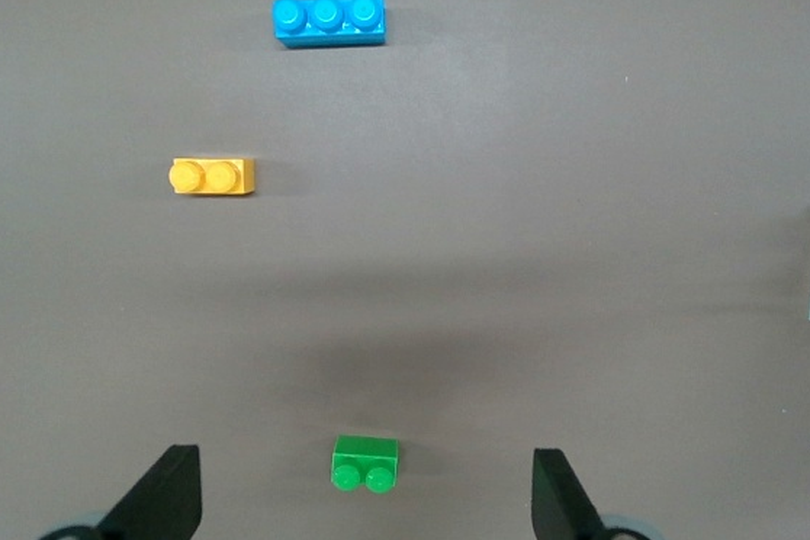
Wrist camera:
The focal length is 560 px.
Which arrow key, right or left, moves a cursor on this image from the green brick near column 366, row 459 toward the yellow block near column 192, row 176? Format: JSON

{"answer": "left"}

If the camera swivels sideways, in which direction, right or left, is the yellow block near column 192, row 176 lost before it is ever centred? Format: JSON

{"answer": "right"}

